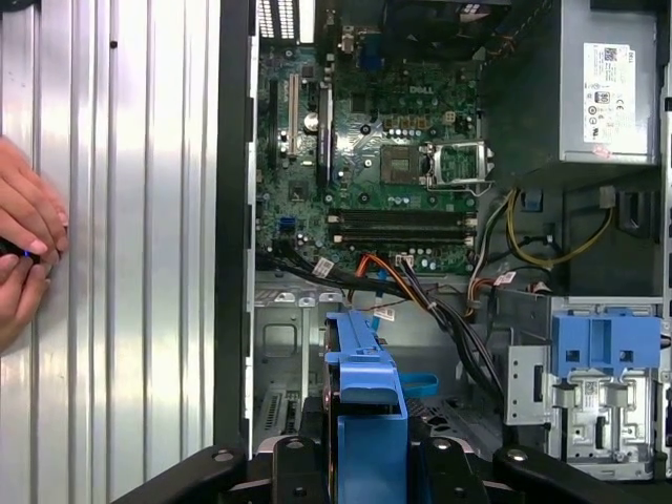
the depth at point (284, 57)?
Looks like 0.448 metres.
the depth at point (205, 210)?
Looks like 0.459 metres.
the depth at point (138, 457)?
Looks like 0.455 metres.
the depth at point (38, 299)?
Looks like 0.421 metres.
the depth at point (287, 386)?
Looks like 0.462 metres.
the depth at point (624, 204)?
Looks like 0.329 metres.
